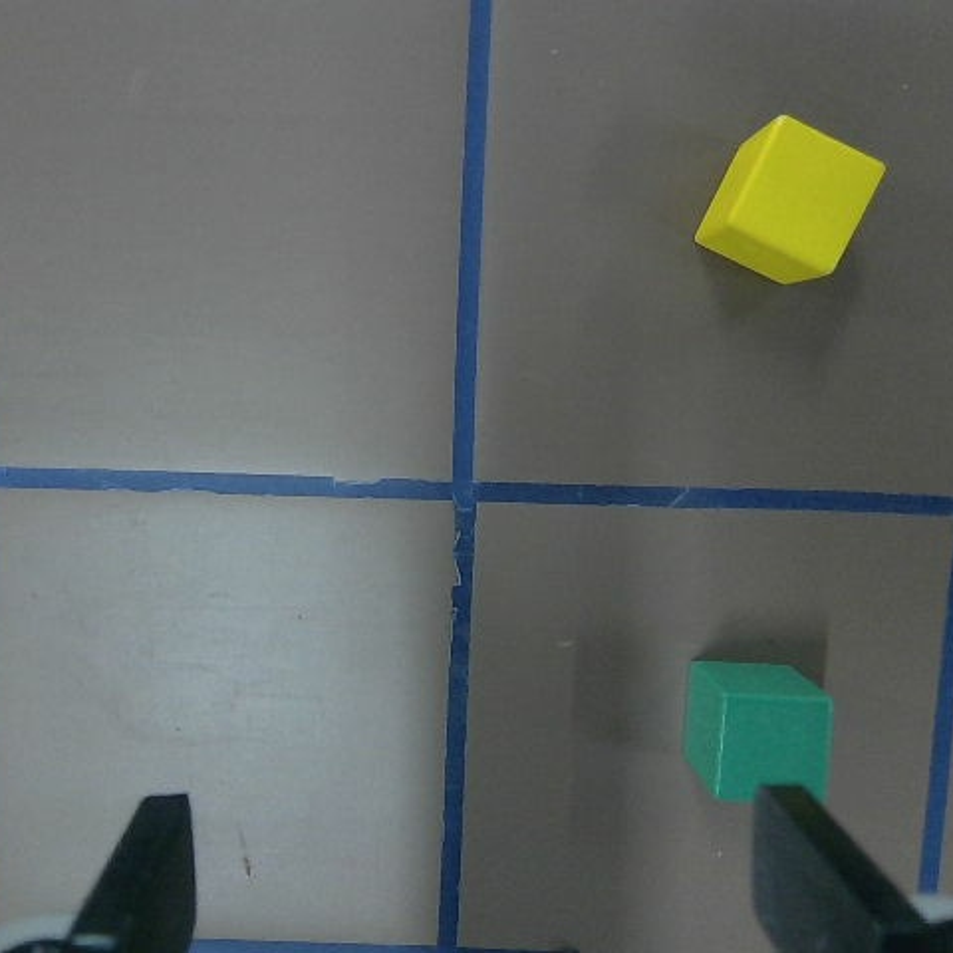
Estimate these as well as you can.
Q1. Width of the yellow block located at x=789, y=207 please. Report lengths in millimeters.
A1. 61 mm

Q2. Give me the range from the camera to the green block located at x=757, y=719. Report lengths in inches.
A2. 15.8 in

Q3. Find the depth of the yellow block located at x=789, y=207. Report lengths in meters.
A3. 0.378 m

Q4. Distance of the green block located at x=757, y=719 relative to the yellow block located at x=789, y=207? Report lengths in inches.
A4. 8.6 in

